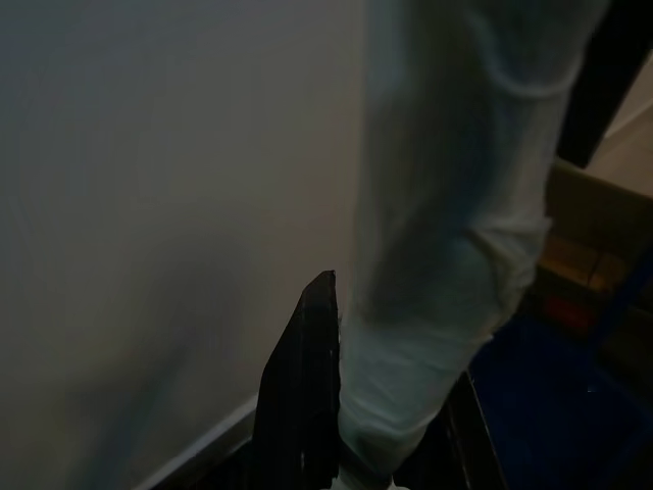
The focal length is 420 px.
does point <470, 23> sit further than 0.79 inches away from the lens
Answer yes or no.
Yes
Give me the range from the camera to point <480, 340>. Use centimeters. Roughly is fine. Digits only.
6
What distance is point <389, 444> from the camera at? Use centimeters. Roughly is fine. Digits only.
6
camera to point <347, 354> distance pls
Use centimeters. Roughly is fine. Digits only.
6
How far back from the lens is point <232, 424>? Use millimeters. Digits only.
678
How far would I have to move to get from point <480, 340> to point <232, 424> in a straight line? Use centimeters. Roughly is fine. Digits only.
70
